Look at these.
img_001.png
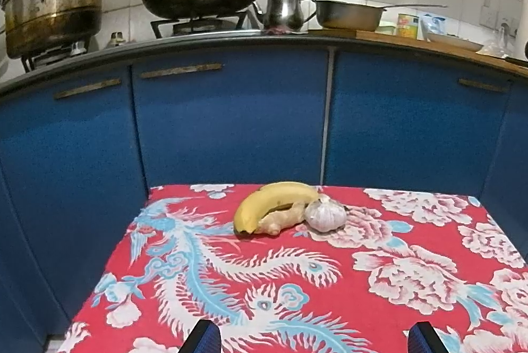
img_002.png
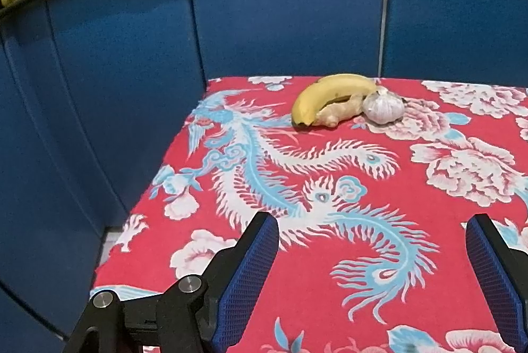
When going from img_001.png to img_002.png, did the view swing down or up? down
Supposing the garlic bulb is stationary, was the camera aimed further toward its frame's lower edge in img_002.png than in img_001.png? yes
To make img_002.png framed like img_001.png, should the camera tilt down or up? up
